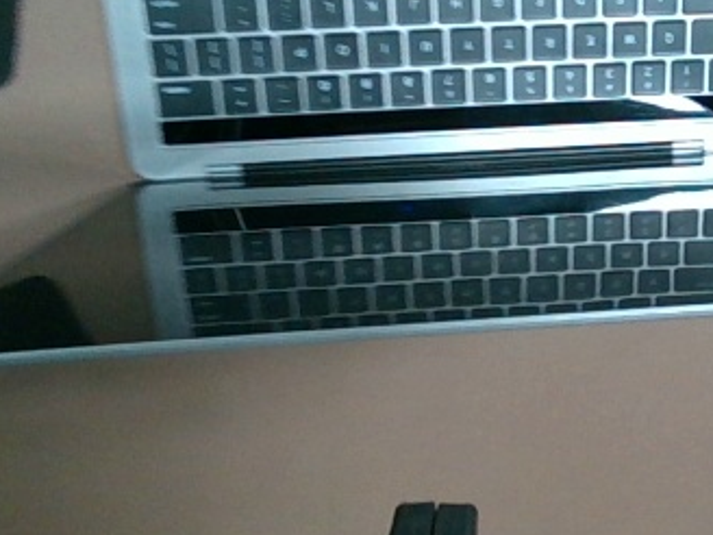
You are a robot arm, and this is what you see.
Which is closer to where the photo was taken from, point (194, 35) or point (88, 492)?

Point (194, 35)

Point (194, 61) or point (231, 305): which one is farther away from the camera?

Point (194, 61)

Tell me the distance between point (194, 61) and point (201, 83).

1.0 cm

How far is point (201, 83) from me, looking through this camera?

38.7 cm

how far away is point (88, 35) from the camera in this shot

38.8 cm

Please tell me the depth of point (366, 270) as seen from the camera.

28.5 cm

